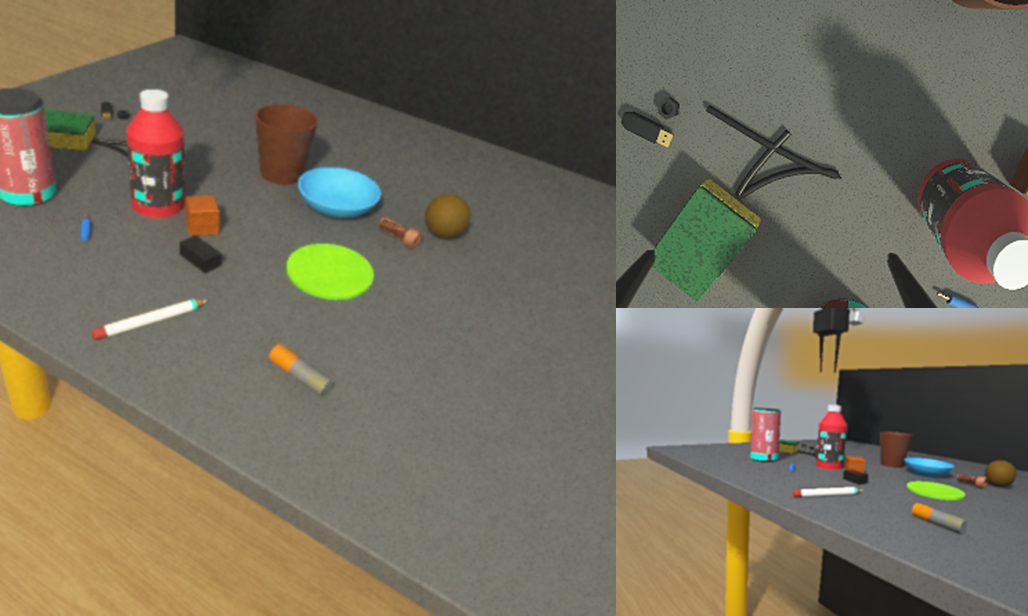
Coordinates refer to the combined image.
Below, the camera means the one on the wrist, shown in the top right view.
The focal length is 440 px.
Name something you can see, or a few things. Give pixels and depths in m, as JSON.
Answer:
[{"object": "sponge", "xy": [703, 239], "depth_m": 0.343}, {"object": "bottle", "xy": [980, 224], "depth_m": 0.248}, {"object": "plug", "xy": [647, 129], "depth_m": 0.348}]

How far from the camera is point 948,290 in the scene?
37.8 centimetres

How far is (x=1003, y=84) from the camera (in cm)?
34.4

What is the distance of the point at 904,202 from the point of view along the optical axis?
364 millimetres

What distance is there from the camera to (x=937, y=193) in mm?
310

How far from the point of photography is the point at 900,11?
0.34 m

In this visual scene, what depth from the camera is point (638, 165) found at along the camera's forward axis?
0.36m

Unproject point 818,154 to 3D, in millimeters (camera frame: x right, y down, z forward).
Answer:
(-3, 0, 358)

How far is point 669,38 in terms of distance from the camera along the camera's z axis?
1.128 ft

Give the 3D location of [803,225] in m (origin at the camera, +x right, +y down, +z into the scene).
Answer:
(-0.016, 0.061, 0.370)

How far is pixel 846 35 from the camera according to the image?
1.117ft
